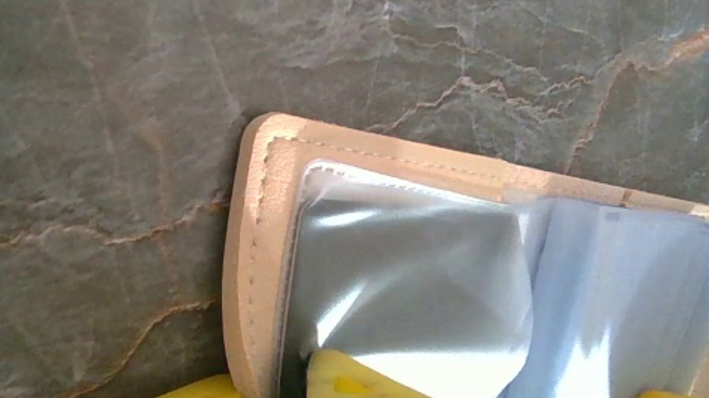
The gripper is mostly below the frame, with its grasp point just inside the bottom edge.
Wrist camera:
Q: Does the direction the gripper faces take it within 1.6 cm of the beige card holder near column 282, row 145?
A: no
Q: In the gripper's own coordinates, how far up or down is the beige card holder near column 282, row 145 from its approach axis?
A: up by 1.5 in
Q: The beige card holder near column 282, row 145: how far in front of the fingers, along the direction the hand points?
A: 0.4 in
